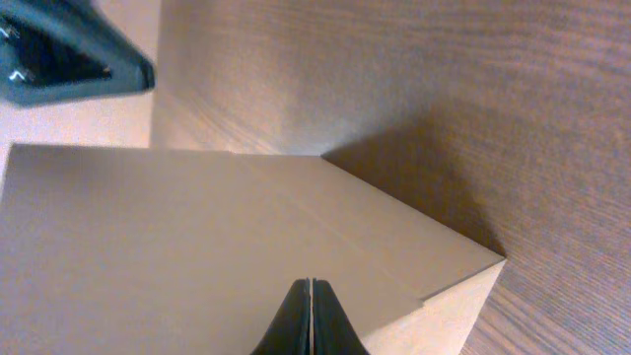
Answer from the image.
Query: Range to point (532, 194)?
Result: 18.7cm
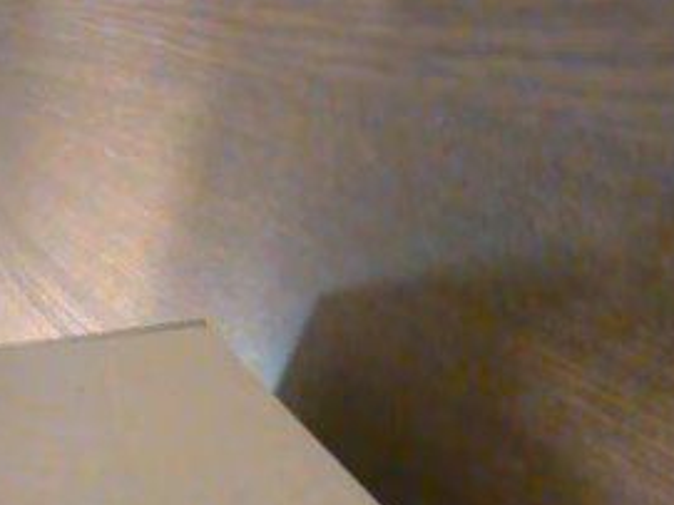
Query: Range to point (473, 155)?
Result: 22.4cm
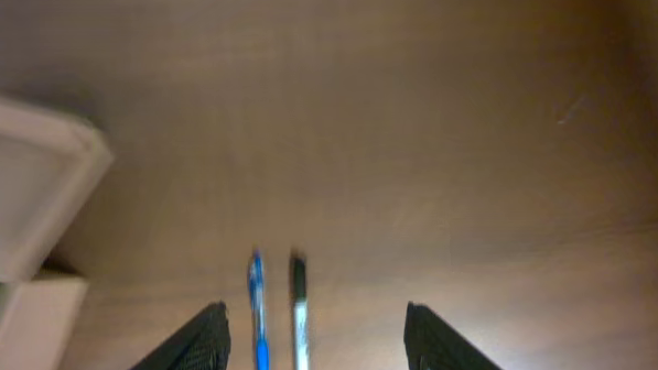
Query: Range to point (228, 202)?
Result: 40.8cm
